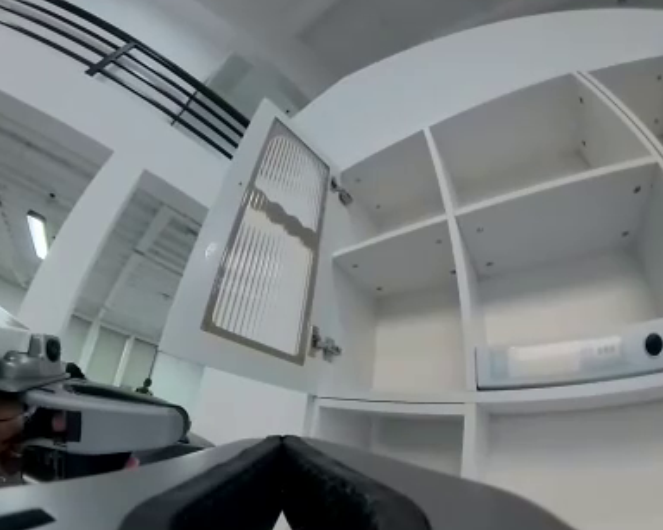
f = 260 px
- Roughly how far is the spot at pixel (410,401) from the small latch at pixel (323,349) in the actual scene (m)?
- ~0.204 meters.
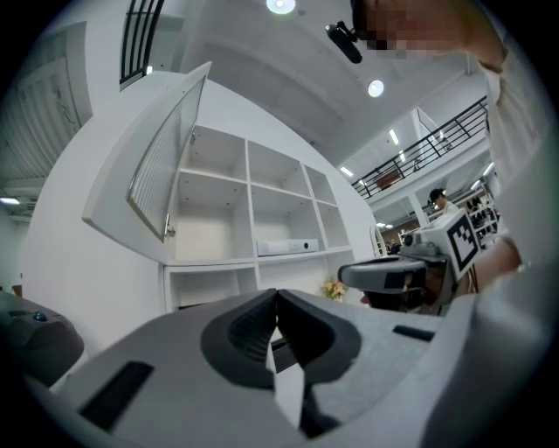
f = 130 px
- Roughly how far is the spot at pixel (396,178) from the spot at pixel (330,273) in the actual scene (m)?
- ~4.816 meters.
